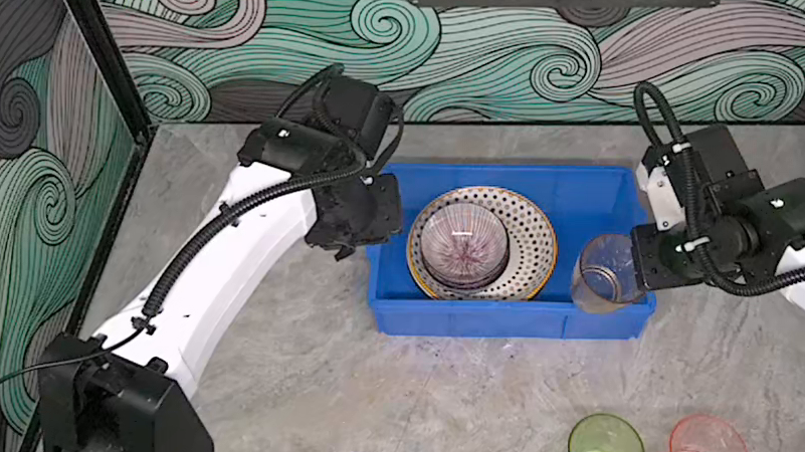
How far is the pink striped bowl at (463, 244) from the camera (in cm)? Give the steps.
Opposite edges: (433, 274), (493, 214)
Physical size ≈ 11.3 cm
Size in the image = √((493 − 433)² + (274 − 214)²) = 85 px
Focal length ≈ 730 px
Depth = focal length × physical size ÷ size in the image = 730 × 11.3 ÷ 85 = 97.0 cm
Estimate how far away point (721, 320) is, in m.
1.00
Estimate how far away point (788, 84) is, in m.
1.22
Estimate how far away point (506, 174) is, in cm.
106.7
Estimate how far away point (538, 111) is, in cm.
126.1
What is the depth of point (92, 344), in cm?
46.4
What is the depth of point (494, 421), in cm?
90.6
